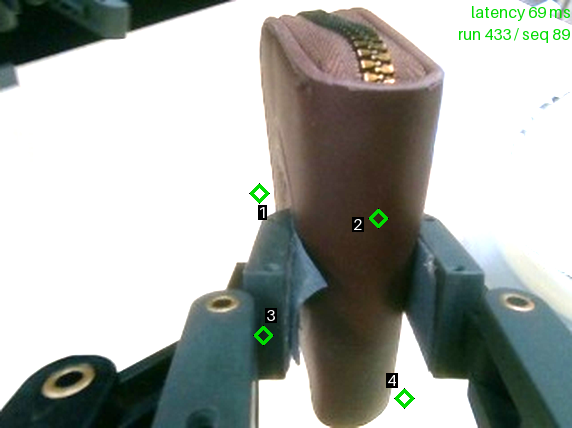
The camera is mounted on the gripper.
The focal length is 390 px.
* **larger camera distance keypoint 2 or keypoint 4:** keypoint 4
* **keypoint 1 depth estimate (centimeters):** 29
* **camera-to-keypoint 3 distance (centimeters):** 8
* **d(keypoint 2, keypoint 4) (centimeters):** 16
